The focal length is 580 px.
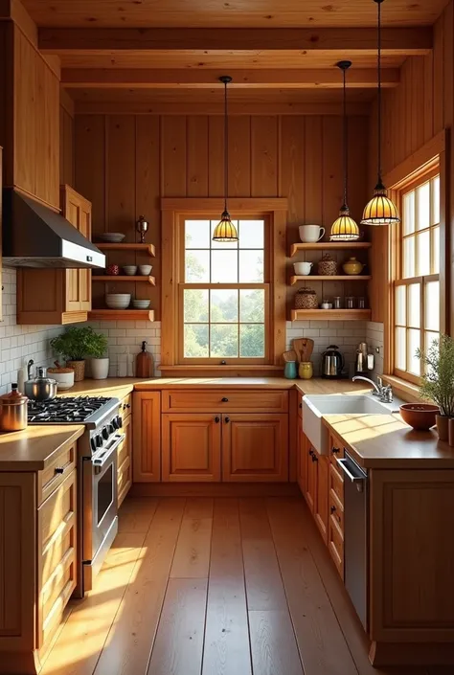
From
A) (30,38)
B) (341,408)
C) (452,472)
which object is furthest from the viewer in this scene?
(341,408)

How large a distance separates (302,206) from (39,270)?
2365mm

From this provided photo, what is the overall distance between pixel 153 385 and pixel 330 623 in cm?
237

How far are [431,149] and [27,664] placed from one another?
3.39 metres

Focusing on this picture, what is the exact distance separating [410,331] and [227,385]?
147 cm

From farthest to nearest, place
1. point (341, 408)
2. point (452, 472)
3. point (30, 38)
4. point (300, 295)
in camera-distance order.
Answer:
1. point (300, 295)
2. point (341, 408)
3. point (30, 38)
4. point (452, 472)

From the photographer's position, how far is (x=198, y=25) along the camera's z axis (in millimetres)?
3648

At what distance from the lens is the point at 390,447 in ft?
8.63

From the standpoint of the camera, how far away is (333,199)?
516 cm

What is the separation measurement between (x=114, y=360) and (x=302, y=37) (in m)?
3.00

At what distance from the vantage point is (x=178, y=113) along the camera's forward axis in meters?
5.08

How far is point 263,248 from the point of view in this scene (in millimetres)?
5293

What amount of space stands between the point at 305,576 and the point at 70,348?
2.57 meters

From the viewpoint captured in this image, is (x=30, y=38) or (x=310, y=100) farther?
(x=310, y=100)

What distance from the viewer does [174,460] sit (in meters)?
4.71

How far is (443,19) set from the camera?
337 centimetres

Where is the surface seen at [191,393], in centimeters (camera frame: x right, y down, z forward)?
(-29, 46, 470)

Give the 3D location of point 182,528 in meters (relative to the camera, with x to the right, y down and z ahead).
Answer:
(-0.31, 1.34, 4.08)

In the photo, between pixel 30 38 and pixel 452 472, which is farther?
pixel 30 38

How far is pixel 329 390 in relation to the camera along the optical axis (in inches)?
175

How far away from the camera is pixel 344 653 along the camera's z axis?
8.47 feet

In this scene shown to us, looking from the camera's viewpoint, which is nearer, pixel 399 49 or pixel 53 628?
pixel 53 628

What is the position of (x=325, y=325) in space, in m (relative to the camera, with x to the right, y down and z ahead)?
(0.88, -0.11, 5.24)
